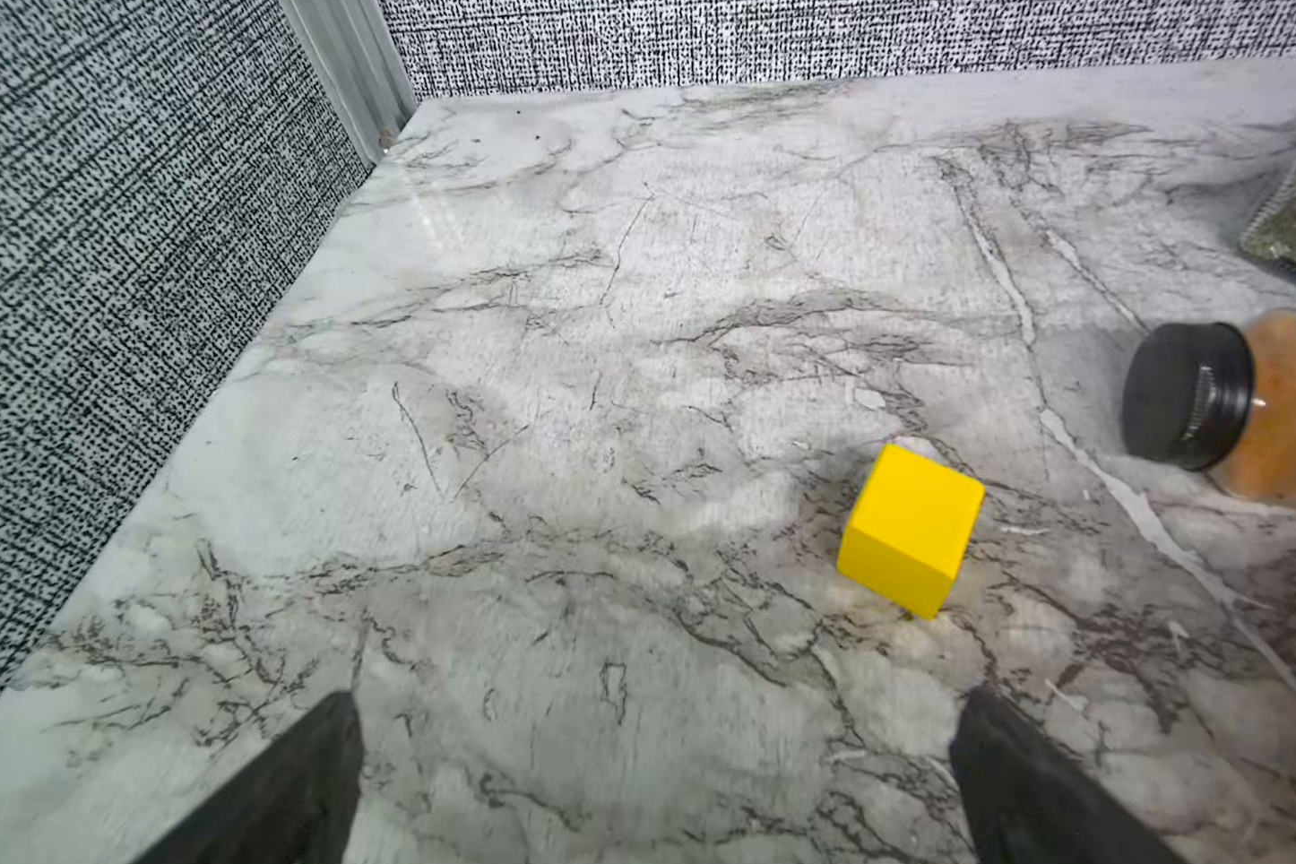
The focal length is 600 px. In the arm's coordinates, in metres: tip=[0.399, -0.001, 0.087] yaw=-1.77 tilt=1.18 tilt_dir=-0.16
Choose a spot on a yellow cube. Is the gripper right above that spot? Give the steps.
Yellow cube: at (917, 508)
Going straight down, the gripper lands at: (679, 802)
Error right in the image ≈ 0.070 m
Error up in the image ≈ 0.058 m
Image right, in the arm's axes = (cos(yaw), sin(yaw)) = (cos(-1.77), sin(-1.77)) = (-0.198, -0.980)
Image up, in the arm's axes = (-sin(yaw), cos(yaw)) = (0.980, -0.198)
Move = error right * image right + error up * image up = 0.070 * (-0.198, -0.980) + 0.058 * (0.980, -0.198) = (0.043, -0.080) m
Goal = tip + move = (0.399, -0.001) + (0.043, -0.080) = (0.442, -0.081) m
Length of the move = sqrt(0.043^2 + (-0.080)^2) = 0.091 m
Lined up (within 0.02 m)? 0.091 >= 0.02, so no
